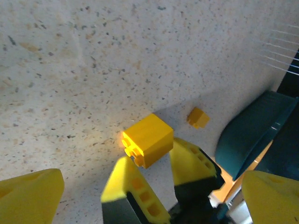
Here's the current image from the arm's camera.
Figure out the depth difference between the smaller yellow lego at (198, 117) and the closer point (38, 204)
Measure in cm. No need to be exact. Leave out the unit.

17

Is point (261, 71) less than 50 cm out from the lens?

yes

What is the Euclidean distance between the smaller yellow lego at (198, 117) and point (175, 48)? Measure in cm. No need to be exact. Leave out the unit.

11

